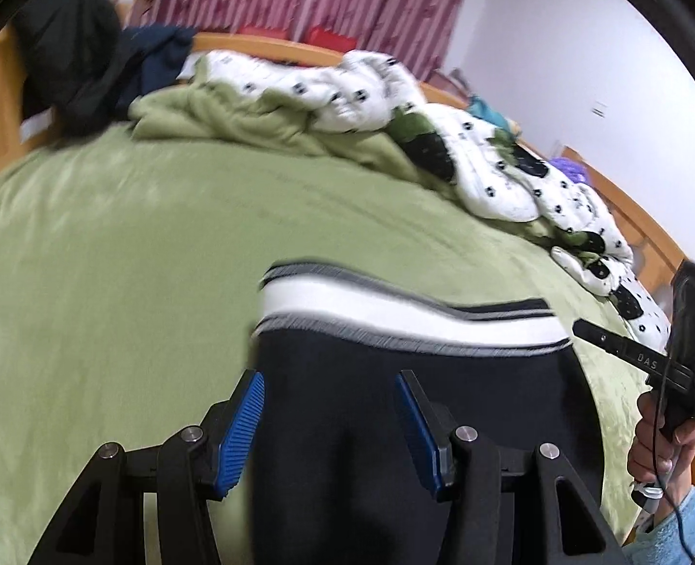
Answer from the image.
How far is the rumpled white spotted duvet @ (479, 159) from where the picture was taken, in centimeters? 66.4
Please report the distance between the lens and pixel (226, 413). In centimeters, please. 8.1
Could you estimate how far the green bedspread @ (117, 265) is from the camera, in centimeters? 23.3
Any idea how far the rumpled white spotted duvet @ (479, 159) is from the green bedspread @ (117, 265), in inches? 30.4
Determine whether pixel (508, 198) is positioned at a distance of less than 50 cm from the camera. no
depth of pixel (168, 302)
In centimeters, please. 22.7
